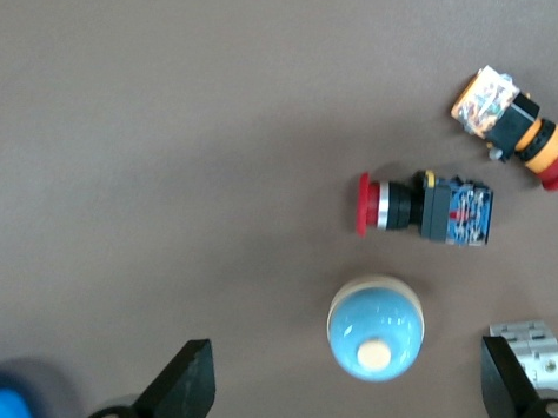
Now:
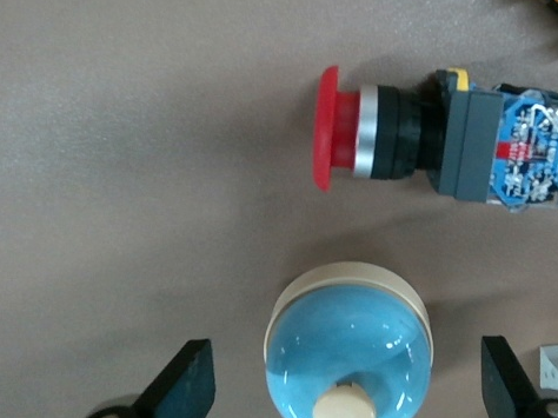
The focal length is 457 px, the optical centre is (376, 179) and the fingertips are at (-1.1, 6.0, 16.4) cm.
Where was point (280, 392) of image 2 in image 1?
[336, 344]
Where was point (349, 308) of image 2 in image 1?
[376, 300]
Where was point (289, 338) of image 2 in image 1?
[342, 316]
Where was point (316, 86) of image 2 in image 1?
[356, 181]
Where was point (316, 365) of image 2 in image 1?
[357, 330]
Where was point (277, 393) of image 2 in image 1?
[334, 344]
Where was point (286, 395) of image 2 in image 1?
[339, 345]
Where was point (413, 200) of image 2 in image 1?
[410, 240]
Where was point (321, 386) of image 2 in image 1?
[361, 341]
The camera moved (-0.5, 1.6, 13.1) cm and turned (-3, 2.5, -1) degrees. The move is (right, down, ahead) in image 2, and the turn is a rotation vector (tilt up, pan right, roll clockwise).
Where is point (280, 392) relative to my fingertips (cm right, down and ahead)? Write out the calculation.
Same point in image 1: (336, 344)
Lens distortion: small
Without the rotation = (336, 344) rotated by (3, -2.5, 1) degrees = (314, 317)
Disparity in y = 317 - 392 = -75 px
Pixels from centre = 317 - 179 = 138 px
Depth = (focal length · move down - pixels from centre · move ahead) / disparity = (457 · 1.6 - 138 · 13.1) / (-75) = (731.2 - 1807.8) / (-75) = -1076.6 / (-75) = 14.4 cm
Right of the camera = (x - centre x) · depth / focal length = (280 - 376) · 14.4 / 457 = -3.0 cm
Down from the camera = (y - centre y) · depth / focal length = (392 - 179) · 14.4 / 457 = 6.7 cm
Offset = (right, down, depth) - fingertips = (-3.0, 6.7, 14.4) - (-1.1, 6.0, 16.4) = (-1.9, 0.7, -2.0) cm
Between the fingers? maybe
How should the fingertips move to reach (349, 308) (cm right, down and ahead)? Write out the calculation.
Same point in image 1: (376, 300)
Lens distortion: small
Without the rotation = (376, 300) rotated by (3, -2.5, 1) degrees = (354, 275)
Disparity in y = 275 - 308 = -33 px
Pixels from centre = 275 - 179 = 96 px
Depth = (focal length · move down - pixels from centre · move ahead) / disparity = (457 · 1.6 - 96 · 13.1) / (-33) = (731.2 - 1257.6) / (-33) = -526.4 / (-33) = 16.0 cm
Right of the camera = (x - centre x) · depth / focal length = (349 - 376) · 16.0 / 457 = -0.9 cm
Down from the camera = (y - centre y) · depth / focal length = (308 - 179) · 16.0 / 457 = 4.5 cm
Offset = (right, down, depth) - fingertips = (-0.9, 4.5, 16.0) - (-1.1, 6.0, 16.4) = (0.2, -1.5, -0.4) cm
Between the fingers? maybe
